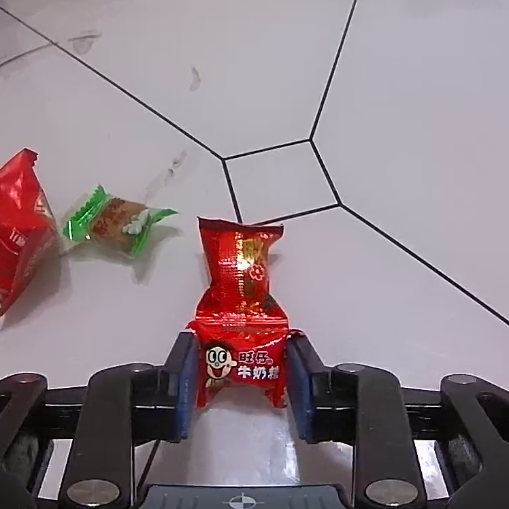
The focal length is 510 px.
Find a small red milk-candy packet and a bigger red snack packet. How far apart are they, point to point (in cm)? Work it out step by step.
Small red milk-candy packet: pixel (241, 277), depth ≈ 18.0 cm
Bigger red snack packet: pixel (12, 229), depth ≈ 19.0 cm
Difference in the image plane ≈ 9.3 cm
Depth difference = 19.0 - 18.0 = 1.0 cm
Straight-line distance = sqrt(difference in the image plane^2 + depth difference^2) = sqrt(9.3^2 + 1.0^2) = 9.4 cm
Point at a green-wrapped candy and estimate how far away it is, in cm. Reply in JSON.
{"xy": [114, 222], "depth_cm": 20.9}
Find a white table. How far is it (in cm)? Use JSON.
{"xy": [480, 135], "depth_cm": 24.1}
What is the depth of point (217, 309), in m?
0.17
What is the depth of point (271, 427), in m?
0.16
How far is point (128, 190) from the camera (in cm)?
24.2
